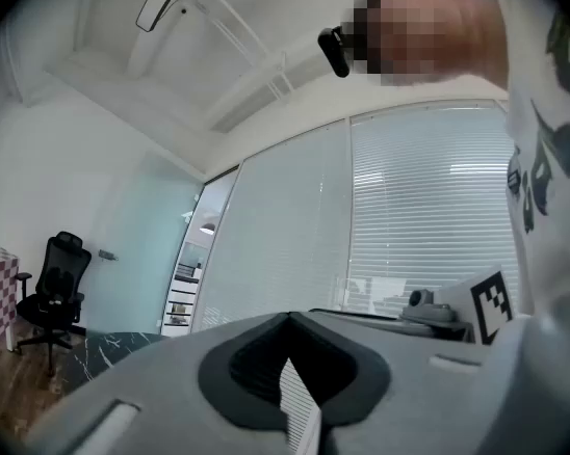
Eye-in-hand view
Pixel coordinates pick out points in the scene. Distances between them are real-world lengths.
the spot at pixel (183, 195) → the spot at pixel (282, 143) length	1.6 meters
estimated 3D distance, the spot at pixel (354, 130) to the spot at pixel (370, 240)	0.8 meters
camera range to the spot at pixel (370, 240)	0.6 meters
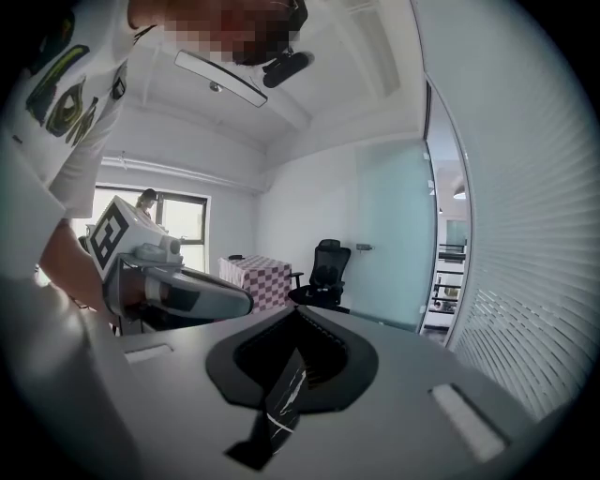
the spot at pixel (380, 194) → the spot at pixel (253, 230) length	2.6 meters
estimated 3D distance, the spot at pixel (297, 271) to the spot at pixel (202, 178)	2.3 meters
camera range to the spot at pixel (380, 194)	1.6 meters
